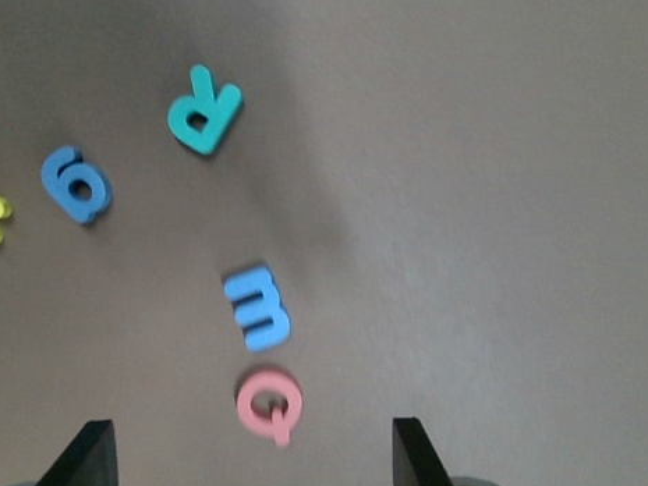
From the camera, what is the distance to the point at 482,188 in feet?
0.85

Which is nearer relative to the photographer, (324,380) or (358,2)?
(358,2)

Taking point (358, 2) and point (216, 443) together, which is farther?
point (216, 443)

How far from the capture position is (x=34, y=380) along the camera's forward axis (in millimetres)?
264

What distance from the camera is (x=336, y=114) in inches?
9.90

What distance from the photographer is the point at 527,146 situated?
0.848 feet

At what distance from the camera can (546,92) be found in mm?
255

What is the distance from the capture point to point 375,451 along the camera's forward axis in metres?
0.28

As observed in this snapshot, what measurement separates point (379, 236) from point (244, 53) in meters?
0.11

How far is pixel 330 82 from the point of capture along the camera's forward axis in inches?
9.80

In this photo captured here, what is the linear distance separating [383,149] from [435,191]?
0.104 feet

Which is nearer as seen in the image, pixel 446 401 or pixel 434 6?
pixel 434 6

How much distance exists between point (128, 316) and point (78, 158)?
0.08m

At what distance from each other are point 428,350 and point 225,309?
10.3 centimetres

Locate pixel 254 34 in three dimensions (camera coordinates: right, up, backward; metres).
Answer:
(-0.032, 0.096, -0.243)

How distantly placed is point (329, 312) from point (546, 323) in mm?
108

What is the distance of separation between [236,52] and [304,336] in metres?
0.14

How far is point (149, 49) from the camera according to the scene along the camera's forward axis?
242 mm

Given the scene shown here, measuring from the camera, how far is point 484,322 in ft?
0.89

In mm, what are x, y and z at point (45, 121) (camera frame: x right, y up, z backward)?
(-131, 57, -245)

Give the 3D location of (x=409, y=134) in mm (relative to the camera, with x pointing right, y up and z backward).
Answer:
(40, 51, -255)
